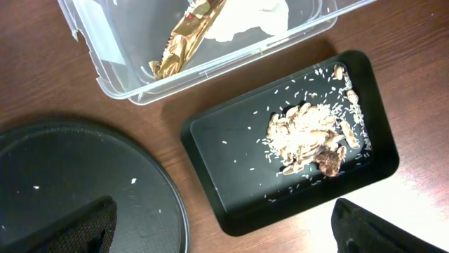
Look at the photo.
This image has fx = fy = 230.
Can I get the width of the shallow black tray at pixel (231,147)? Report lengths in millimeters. 188 mm
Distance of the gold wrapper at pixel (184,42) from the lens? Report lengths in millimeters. 289 mm
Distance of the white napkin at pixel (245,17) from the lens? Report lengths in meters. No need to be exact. 0.30 m
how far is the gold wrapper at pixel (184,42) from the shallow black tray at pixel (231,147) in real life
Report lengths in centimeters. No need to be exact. 16 cm
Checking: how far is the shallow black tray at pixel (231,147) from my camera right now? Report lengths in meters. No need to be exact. 0.35 m
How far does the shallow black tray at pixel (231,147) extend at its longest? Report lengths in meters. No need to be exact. 0.27 m
